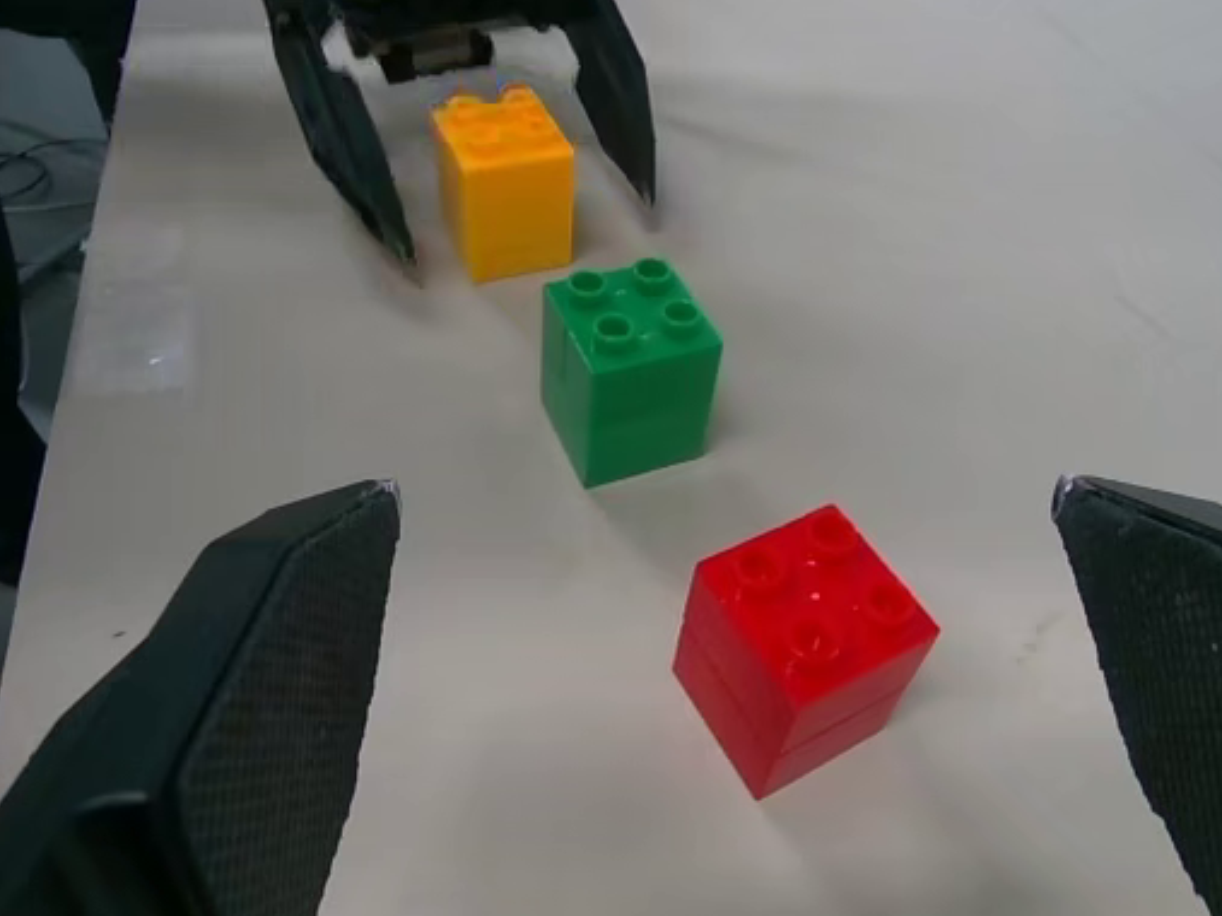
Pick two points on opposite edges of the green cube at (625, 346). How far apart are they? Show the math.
True span ≈ 4.5 cm
Endpoints: (606, 274), (658, 467)
Span in the image = √((658 - 606)² + (467 - 274)²) = 200 px
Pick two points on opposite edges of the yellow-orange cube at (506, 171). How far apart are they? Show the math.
True span ≈ 4.5 cm
Endpoints: (500, 100), (516, 273)
Span in the image = √((516 - 500)² + (273 - 100)²) = 174 px
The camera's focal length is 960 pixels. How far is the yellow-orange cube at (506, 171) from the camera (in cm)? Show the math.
Distance from the camera = focal length × true span / span in the image = 960 × 4.5 / 174 = 24.8 cm
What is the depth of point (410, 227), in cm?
26.9
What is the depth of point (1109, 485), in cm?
9.5
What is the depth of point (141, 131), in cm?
28.6
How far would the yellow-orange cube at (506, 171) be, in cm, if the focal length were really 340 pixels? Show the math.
Distance from the camera = focal length × true span / span in the image = 340 × 4.5 / 174 = 8.8 cm
